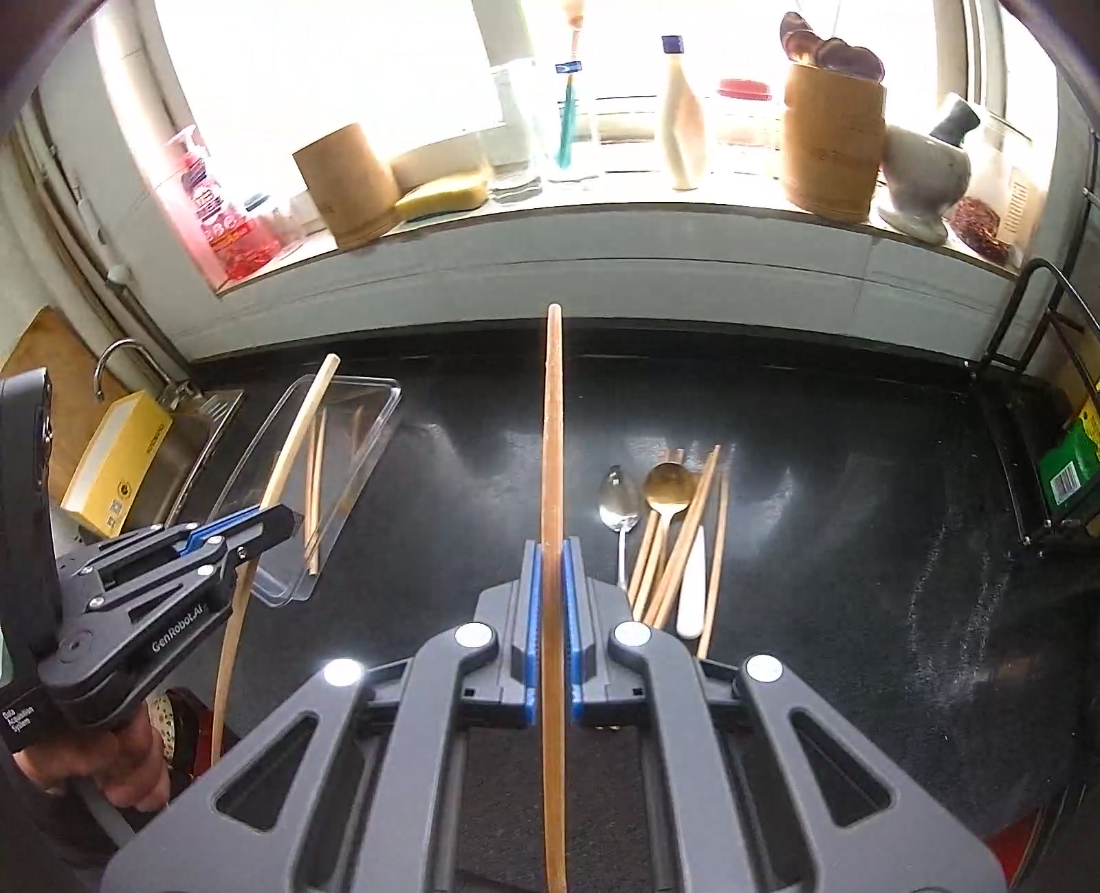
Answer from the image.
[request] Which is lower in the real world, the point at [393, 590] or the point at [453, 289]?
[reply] the point at [393, 590]
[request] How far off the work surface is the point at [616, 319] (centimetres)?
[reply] 3.9 cm
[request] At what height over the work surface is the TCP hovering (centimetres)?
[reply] 19.2 cm
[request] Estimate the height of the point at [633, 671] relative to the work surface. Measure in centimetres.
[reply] 23.3 cm
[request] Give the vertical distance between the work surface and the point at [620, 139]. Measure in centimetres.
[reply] 21.5 cm
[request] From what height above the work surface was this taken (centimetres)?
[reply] 31.7 cm
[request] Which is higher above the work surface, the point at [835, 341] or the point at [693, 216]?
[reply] the point at [693, 216]
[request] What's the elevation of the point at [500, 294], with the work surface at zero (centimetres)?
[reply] 7.5 cm
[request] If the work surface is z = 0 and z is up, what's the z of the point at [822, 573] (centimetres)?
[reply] 0.0 cm
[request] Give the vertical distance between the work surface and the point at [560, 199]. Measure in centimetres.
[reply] 17.4 cm
